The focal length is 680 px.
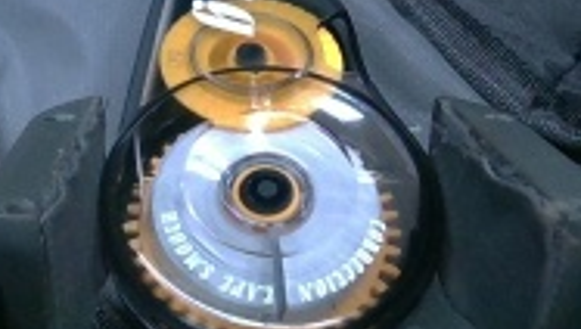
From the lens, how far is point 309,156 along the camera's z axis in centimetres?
8.5

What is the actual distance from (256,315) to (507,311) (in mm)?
27

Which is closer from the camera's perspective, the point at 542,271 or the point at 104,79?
the point at 542,271

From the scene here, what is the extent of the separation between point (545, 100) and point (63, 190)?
92mm

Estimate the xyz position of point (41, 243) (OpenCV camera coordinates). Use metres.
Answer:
(-0.024, 0.008, 0.063)

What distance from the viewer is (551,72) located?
12.6 cm

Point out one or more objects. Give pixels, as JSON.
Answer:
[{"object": "correction-tape dispenser", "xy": [262, 209]}]

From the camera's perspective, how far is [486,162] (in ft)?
0.26

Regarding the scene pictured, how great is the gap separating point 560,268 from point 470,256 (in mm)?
15

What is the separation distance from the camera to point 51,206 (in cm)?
6.5

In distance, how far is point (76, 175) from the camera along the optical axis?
0.07m

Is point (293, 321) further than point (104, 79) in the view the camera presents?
No

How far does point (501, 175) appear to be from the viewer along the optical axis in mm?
76

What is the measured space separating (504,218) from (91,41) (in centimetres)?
9.5

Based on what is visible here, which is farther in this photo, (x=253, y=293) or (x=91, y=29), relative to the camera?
(x=91, y=29)

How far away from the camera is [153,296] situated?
81 mm

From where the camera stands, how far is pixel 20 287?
6.4cm

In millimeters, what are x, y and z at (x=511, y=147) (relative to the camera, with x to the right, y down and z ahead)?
(24, -2, 79)
